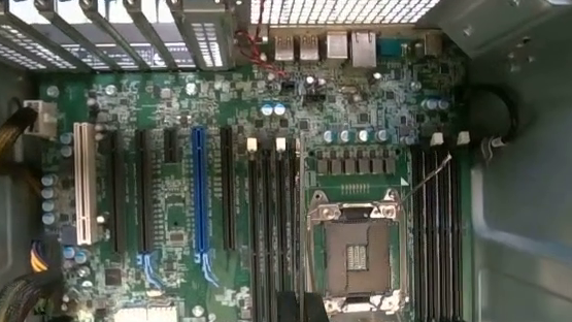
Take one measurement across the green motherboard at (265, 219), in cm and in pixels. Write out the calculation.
Real span ≈ 28.8 cm
Edge pixels: (45, 232), (431, 210)
Apparent span = √((431 − 45)² + (232 − 210)²) = 387 px
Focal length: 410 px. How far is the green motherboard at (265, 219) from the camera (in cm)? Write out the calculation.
Depth = focal length × real span / apparent span = 410 × 28.8 / 387 = 30.5 cm
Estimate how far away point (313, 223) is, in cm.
30.5
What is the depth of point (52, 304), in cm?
28.0
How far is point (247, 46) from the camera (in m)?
0.287
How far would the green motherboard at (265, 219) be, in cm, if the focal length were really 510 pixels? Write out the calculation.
Depth = focal length × real span / apparent span = 510 × 28.8 / 387 = 38.0 cm
